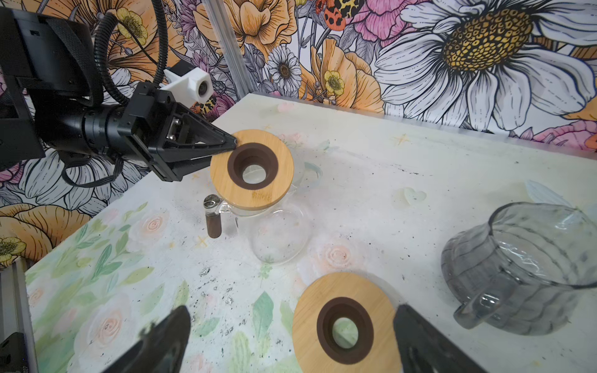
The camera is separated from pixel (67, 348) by 32.2cm.
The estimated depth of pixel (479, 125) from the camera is 40.6cm.
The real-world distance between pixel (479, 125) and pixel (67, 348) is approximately 79.8cm.
